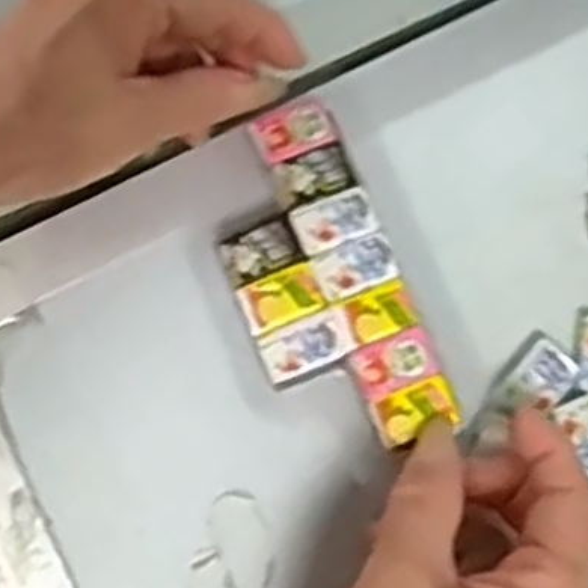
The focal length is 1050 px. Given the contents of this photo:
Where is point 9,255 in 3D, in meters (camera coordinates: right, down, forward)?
(-0.099, -0.013, 0.358)

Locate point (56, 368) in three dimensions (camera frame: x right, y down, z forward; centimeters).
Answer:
(-8.0, 2.5, 35.3)

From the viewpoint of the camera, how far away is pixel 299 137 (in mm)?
352

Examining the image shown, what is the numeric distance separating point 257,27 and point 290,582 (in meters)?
0.18

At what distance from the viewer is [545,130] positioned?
1.260 feet

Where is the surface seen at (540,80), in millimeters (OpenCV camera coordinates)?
(88, -77, 387)

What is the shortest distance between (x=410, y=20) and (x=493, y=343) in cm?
12.2

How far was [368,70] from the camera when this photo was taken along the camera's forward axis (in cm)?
38.2

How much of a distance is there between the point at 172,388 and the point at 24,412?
50 millimetres

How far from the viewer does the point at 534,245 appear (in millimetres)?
376

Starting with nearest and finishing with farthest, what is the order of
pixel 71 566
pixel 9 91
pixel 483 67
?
pixel 9 91, pixel 71 566, pixel 483 67

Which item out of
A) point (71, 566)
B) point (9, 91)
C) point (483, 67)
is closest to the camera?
point (9, 91)

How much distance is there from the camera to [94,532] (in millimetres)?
345

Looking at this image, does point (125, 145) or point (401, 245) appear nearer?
point (125, 145)

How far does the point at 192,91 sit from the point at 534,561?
172 millimetres

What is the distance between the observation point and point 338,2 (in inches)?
15.23

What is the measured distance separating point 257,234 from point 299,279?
2.0 cm

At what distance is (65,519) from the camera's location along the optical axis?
344 mm

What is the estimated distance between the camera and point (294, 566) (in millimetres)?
351

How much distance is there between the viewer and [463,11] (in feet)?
1.29

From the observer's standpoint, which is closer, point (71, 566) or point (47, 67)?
point (47, 67)

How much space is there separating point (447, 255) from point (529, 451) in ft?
0.25
